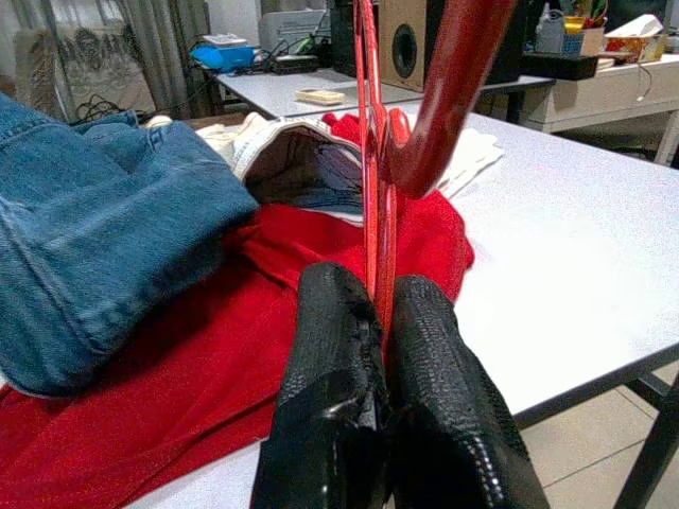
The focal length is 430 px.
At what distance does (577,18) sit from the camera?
101.8 cm

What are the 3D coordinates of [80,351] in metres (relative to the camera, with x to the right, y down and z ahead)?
(-0.105, 0.039, 0.171)

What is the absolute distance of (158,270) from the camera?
0.602 ft

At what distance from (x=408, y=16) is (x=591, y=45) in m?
0.489

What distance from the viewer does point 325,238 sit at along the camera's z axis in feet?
0.957

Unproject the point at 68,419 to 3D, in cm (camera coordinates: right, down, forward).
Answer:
(-11.8, 7.2, 18.5)

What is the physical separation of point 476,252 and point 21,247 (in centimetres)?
29.1

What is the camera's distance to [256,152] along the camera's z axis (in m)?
0.264

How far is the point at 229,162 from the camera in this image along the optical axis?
293mm

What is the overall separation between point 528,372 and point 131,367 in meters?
0.203

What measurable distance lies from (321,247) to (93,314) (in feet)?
0.475

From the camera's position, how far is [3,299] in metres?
0.167

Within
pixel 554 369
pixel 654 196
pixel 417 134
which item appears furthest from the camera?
pixel 654 196

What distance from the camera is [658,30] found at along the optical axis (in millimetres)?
1073

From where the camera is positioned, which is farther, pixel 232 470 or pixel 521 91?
pixel 521 91

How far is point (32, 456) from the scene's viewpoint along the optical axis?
173 mm

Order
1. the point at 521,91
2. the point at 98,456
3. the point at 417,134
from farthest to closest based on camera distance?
the point at 521,91 > the point at 98,456 > the point at 417,134

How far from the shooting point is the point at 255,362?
0.213 m

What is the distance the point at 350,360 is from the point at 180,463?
15.4 cm

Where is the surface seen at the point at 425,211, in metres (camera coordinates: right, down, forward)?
(0.060, -0.029, 0.305)

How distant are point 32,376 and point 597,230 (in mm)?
400

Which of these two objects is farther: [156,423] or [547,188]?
[547,188]

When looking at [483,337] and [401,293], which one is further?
[483,337]
